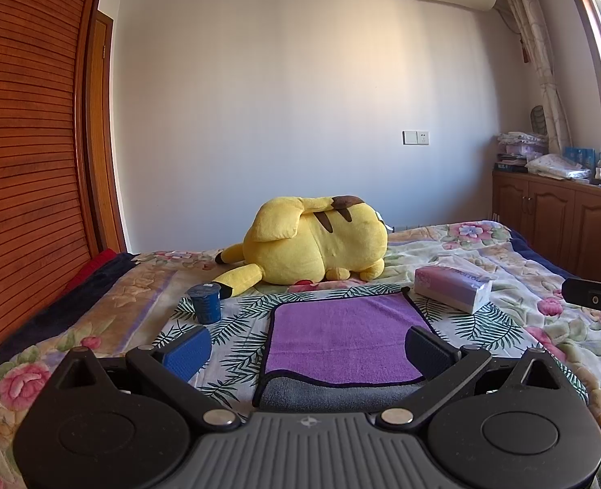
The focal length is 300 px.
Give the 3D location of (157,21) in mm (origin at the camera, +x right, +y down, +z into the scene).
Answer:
(-960, -1494, 1430)

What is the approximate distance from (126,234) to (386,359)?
1.919 metres

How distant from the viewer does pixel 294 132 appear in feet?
5.521

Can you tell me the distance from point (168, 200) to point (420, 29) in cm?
198.1

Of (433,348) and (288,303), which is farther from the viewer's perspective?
(288,303)

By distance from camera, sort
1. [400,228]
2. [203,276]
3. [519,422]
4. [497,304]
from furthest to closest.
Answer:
[400,228] → [203,276] → [497,304] → [519,422]

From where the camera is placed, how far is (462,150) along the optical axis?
1.697m

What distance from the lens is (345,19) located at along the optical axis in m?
1.483

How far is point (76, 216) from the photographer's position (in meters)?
0.734

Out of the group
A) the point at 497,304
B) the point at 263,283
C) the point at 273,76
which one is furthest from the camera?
the point at 273,76

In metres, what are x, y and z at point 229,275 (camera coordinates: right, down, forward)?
(-0.168, 0.072, 0.701)

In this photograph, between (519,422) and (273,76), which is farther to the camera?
(273,76)

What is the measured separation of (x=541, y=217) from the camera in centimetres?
128.2

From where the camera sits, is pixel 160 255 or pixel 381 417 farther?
pixel 160 255

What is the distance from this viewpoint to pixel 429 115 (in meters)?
1.646

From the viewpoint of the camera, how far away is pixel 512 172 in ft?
4.979

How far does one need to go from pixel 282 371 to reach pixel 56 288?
2.299 feet

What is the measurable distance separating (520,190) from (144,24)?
104.34 inches

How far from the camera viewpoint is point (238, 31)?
149.6cm

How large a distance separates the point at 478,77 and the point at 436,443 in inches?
88.53

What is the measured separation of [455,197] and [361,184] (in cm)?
64.6

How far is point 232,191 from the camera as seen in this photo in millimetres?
1770

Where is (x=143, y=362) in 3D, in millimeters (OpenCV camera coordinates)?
(-50, 37, 81)
